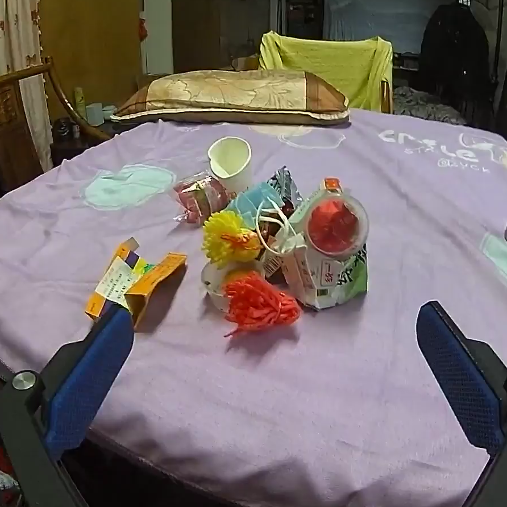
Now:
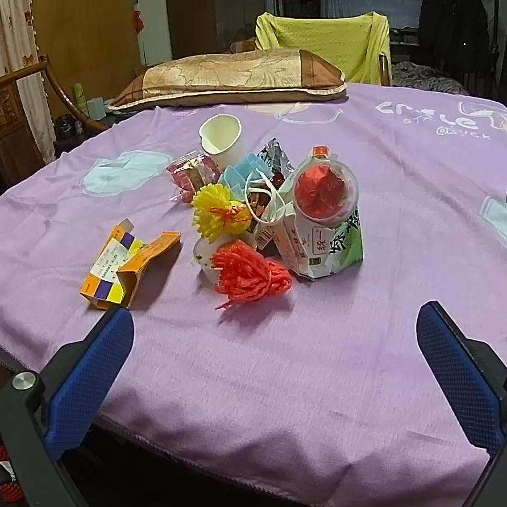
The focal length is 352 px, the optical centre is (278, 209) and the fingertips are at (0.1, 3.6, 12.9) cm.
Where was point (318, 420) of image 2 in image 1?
[326, 448]
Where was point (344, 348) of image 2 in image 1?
[350, 378]
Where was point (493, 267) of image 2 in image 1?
[492, 304]
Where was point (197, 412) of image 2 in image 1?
[207, 439]
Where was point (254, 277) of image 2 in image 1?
[265, 307]
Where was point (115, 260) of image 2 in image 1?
[119, 279]
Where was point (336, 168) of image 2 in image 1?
[350, 203]
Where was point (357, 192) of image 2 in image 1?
[367, 228]
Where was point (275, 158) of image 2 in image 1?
[286, 187]
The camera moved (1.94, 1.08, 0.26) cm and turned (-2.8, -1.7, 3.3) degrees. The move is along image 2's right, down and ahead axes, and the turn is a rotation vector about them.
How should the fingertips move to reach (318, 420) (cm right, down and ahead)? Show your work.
Match in image 1: (326, 448)
Lens distortion: too large to triangulate
Depth by eye: about 18.5 cm
Right of the camera: about 2.4 cm
Down from the camera: about 12.9 cm
From the fingertips = (right, down, depth) - fingertips = (2.4, 12.9, 18.5) - (0.1, 3.6, 12.9) = (2.3, 9.3, 5.6) cm
Between the fingers? no
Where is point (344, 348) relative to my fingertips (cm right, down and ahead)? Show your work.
Match in image 1: (350, 378)
Lens distortion: too large to triangulate
Depth by eye: about 23.6 cm
Right of the camera: about 4.7 cm
Down from the camera: about 10.0 cm
From the fingertips = (right, down, depth) - fingertips = (4.7, 10.0, 23.6) - (0.1, 3.6, 12.9) = (4.6, 6.4, 10.7) cm
Between the fingers? no
